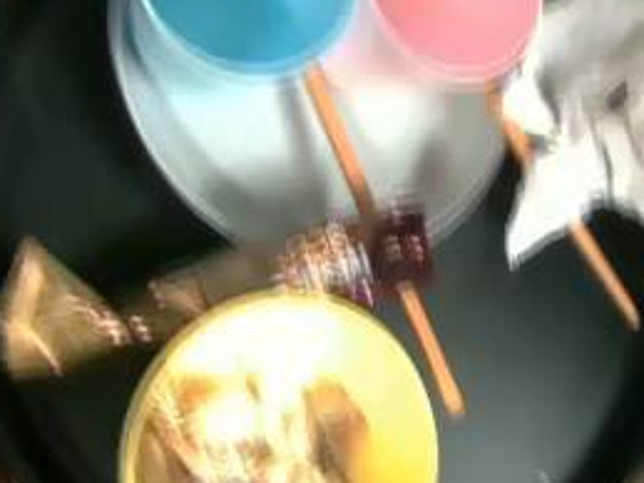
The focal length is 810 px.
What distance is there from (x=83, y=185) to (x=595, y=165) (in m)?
0.240

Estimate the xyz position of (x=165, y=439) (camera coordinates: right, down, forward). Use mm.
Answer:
(-59, 74, 310)

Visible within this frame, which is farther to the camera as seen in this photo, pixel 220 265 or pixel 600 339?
pixel 600 339

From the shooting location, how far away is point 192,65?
0.265 m

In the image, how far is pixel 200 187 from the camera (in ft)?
1.108

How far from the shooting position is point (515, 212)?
0.385 metres

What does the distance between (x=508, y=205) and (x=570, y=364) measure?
0.282 ft

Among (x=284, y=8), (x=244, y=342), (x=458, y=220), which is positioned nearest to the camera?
(x=284, y=8)

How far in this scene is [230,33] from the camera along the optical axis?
28.4cm

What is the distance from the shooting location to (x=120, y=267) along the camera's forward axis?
327 mm

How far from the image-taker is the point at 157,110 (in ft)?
1.089

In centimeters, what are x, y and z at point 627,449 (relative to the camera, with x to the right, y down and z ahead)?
(15.1, 10.2, 40.3)

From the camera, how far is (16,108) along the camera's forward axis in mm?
314

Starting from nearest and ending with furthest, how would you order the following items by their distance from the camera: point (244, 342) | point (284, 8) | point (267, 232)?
point (284, 8) → point (244, 342) → point (267, 232)

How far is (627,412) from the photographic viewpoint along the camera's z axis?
412mm

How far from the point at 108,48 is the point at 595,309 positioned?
0.268m

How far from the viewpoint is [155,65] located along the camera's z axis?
0.309m

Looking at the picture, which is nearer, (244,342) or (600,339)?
(244,342)

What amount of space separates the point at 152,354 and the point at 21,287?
0.199ft

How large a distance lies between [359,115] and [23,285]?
0.529 feet

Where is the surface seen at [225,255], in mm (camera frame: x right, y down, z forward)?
(-41, 5, 340)

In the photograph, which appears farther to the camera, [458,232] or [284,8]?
[458,232]

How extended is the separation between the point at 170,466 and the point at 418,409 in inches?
3.82
